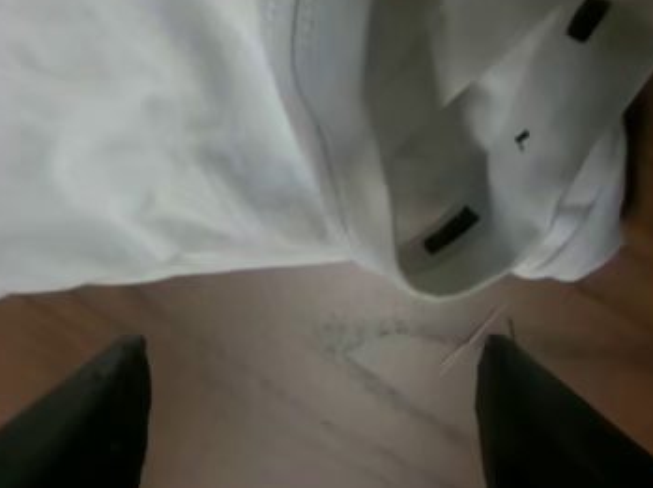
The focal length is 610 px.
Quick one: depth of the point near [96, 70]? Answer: 136 mm.
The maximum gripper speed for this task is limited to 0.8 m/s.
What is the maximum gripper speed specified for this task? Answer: 0.8 m/s
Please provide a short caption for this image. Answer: White fabric on a worn wooden surface
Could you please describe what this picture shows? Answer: A piece of white fabric with a stitched seam and small dark marks lies on a worn, brownish wooden surface, with two dark gripper fingers visible at the lower corners.
